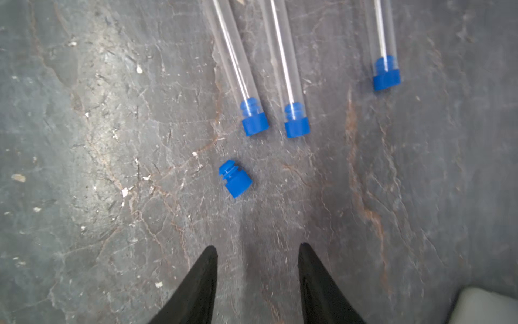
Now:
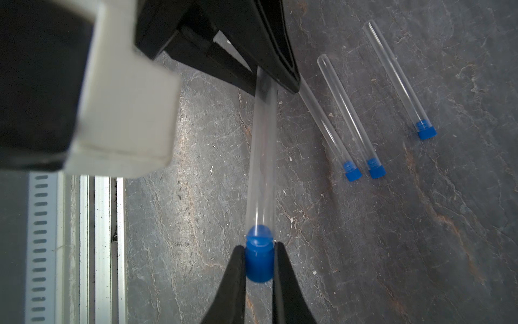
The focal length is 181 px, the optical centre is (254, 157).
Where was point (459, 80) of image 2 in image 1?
[449, 12]
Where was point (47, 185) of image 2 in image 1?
out of view
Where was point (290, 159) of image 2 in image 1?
[139, 69]
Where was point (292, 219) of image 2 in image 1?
[126, 192]
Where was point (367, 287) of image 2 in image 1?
[245, 304]
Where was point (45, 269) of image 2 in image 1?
out of view
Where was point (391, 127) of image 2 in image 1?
[338, 59]
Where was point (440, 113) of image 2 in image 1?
[411, 57]
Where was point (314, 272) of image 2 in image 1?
[158, 284]
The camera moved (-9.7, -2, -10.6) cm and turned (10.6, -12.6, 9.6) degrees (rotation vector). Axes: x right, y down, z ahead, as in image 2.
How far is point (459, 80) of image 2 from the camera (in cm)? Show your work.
Same point in image 1: (449, 12)
Lens distortion: small, but non-square pixels can throw off triangulation
Estimated depth ≈ 23.9 cm
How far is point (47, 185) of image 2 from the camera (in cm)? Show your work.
Same point in image 1: out of view, so can't triangulate
Estimated depth ≈ 24.2 cm
